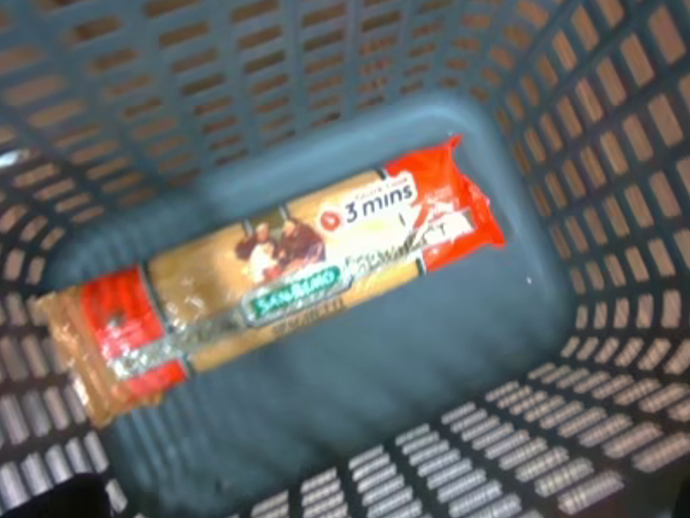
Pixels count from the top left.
### How much is the width of the orange-ended snack packet? A rough figure will do. Tell me briefly.
Around 8 cm across.

### how long is the thing, the orange-ended snack packet
A rough figure will do. Tell me briefly.
It's 32 cm long.

### Estimate the camera's range to the grey basket. A rough figure will do. Tell me briefly.
About 35 cm.

### What is the depth value of the orange-ended snack packet? A rough figure will do. Tell me briefly.
Looks like 38 cm.

